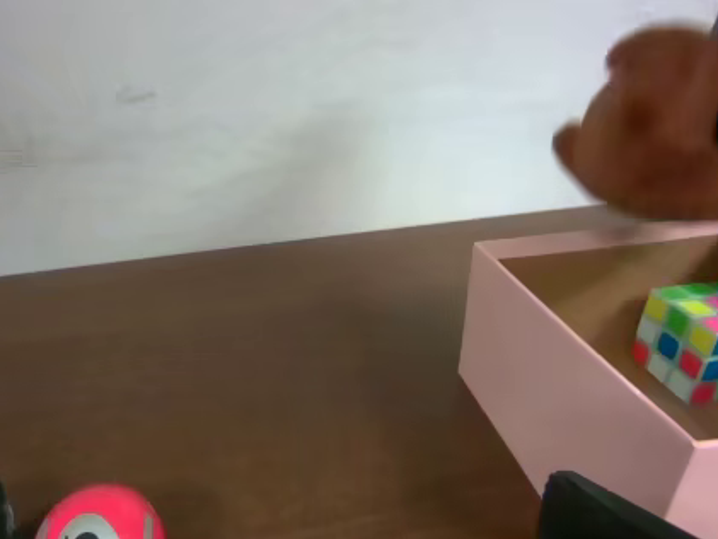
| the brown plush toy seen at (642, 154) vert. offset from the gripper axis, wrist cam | Up by 19 mm. |
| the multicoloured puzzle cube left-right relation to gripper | Right. |
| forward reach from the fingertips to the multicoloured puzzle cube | 209 mm. |
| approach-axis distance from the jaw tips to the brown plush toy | 220 mm. |
